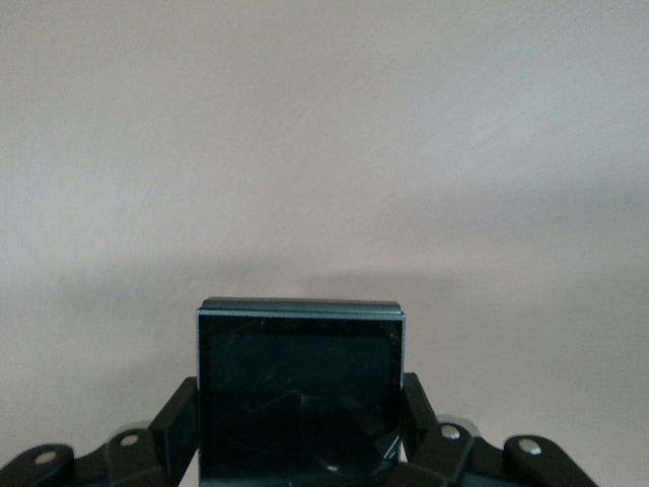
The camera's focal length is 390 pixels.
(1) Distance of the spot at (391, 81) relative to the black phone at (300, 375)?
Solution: approx. 155 mm
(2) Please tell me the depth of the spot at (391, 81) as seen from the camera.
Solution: approx. 205 mm
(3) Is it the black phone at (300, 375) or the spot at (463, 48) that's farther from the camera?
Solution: the spot at (463, 48)
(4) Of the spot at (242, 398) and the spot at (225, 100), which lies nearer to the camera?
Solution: the spot at (242, 398)
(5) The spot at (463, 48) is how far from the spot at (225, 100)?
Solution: approx. 128 mm
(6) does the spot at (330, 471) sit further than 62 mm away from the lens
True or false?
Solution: true
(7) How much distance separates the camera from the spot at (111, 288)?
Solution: approx. 216 mm
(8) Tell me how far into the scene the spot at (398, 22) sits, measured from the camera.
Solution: approx. 202 mm
